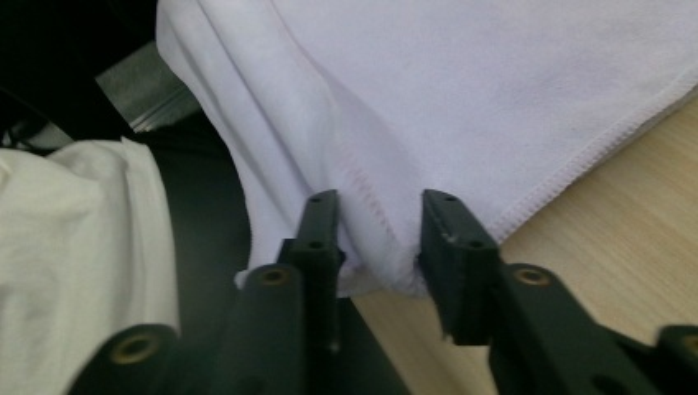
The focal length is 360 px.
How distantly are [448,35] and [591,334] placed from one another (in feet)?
0.56

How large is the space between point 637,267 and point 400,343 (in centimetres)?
9.1

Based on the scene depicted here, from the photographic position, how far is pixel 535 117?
14.9 centimetres

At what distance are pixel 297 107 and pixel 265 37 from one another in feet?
0.17

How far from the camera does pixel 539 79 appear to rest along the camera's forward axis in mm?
162

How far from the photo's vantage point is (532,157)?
0.13m

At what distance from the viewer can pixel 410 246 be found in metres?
0.10

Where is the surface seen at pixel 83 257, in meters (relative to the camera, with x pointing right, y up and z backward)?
(-0.162, -0.036, -0.217)

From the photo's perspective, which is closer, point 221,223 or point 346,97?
point 346,97

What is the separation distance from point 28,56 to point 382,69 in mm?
398

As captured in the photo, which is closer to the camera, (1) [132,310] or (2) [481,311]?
(2) [481,311]

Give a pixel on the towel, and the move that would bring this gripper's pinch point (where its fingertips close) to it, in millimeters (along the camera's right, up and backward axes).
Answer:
(461, 89), offset (45, 60, -57)

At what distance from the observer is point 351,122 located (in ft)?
0.51

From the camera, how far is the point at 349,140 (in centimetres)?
14.0

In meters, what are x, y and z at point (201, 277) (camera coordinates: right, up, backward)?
(-0.095, -0.051, -0.231)

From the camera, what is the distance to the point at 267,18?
0.19 m

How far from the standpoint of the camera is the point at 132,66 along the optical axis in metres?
1.61

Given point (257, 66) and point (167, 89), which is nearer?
point (257, 66)
